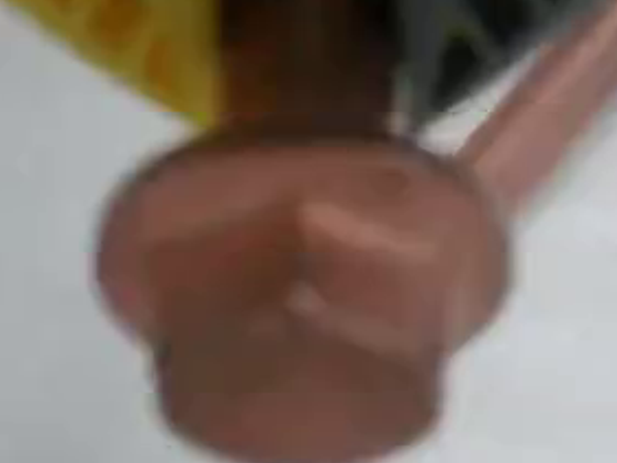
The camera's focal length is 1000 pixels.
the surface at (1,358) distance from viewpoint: 247 mm
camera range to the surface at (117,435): 241 mm
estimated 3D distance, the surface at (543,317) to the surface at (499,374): 17 mm
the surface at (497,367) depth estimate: 232 mm
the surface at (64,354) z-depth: 244 mm
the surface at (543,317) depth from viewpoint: 232 mm
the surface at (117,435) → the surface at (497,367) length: 93 mm
